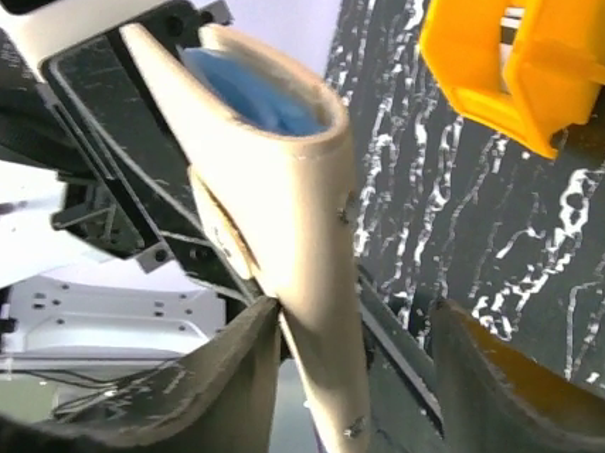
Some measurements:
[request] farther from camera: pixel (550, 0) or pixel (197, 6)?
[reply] pixel (197, 6)
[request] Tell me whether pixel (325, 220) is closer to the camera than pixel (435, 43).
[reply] yep
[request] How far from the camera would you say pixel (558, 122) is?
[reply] approx. 330 mm
